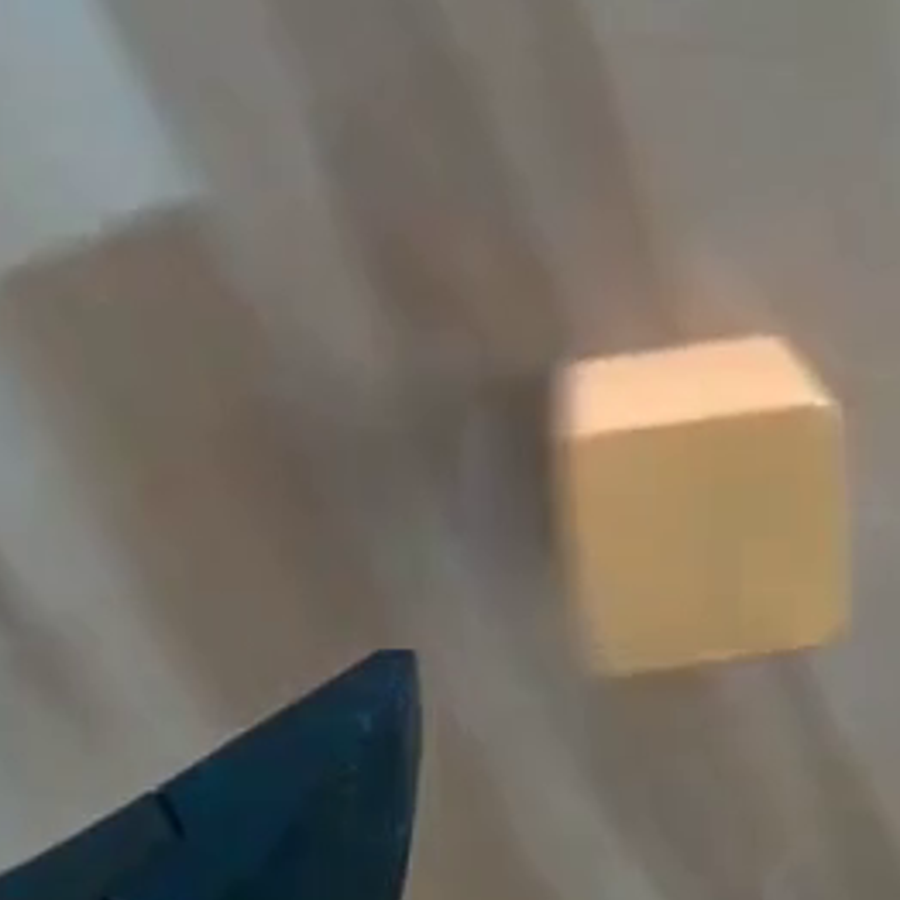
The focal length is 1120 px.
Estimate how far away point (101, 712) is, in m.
0.17
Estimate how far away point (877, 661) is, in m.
0.16
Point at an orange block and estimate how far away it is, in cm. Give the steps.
Location: (695, 427)
Endpoints: (563, 521), (842, 486)
Apparent size = √((842 − 563)² + (521 − 486)²) = 281 px
Real size ≈ 3.1 cm
Distance from the camera = focal length × real size ÷ apparent size = 1120 × 3.1 ÷ 281 = 12.4 cm
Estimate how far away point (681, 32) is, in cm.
13.3
